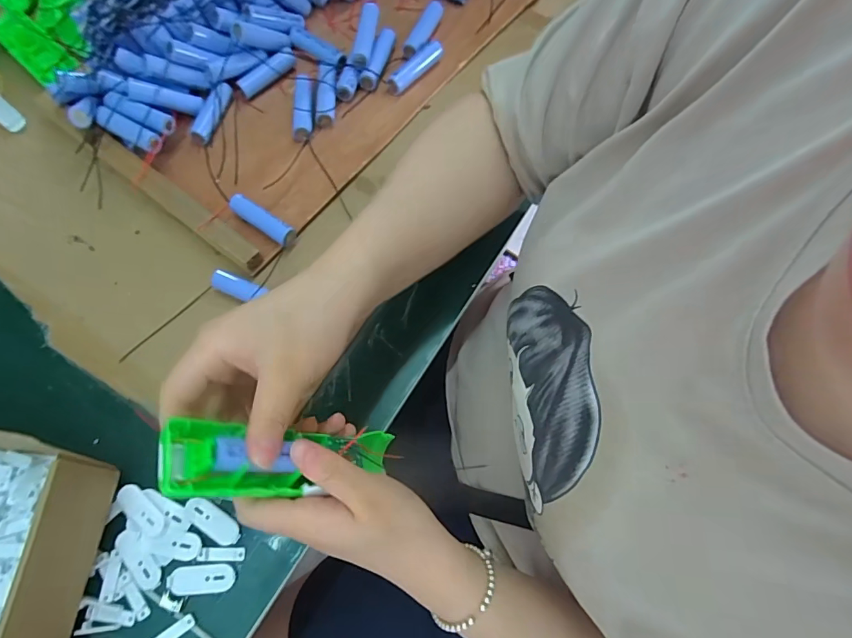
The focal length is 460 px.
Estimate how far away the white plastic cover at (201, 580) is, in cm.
35.1
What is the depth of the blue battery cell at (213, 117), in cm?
45.6
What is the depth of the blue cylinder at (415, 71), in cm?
46.4
